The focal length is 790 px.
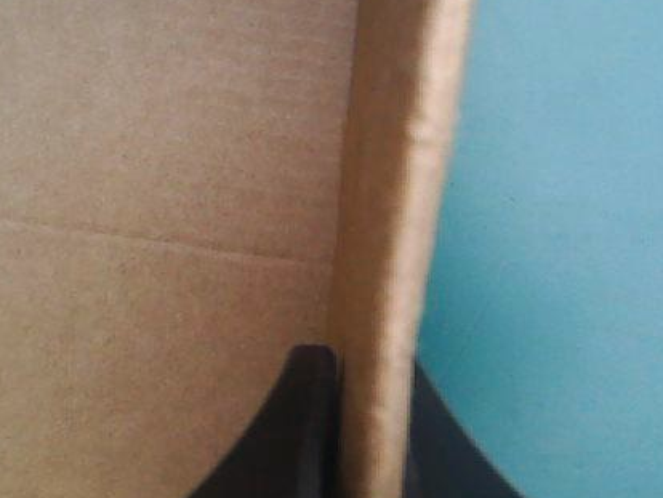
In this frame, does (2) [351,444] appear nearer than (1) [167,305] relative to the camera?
Yes

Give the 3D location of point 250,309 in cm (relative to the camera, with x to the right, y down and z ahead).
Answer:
(-1.9, 1.4, 18.6)

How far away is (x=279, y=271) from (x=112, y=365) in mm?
46

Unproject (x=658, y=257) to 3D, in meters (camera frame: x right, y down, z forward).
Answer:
(0.085, 0.002, 0.205)

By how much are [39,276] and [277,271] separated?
56 mm

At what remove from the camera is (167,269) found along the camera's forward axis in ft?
0.609

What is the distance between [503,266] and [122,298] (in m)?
0.096

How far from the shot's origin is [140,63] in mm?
178

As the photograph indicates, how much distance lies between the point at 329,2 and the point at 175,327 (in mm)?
83

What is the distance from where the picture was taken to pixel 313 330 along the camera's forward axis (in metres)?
0.185

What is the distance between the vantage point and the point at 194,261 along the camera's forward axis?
18.5cm

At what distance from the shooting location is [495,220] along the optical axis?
0.679ft

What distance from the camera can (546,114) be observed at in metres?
0.204

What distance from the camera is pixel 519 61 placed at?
0.203 m

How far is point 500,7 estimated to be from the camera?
0.665ft

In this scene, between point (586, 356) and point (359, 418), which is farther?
point (586, 356)

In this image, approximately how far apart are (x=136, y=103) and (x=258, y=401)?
0.075 meters

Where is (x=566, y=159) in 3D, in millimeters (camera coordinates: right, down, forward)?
(61, -23, 204)

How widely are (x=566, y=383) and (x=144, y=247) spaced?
113 millimetres

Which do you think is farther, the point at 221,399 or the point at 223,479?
the point at 221,399

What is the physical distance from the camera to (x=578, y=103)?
0.666ft
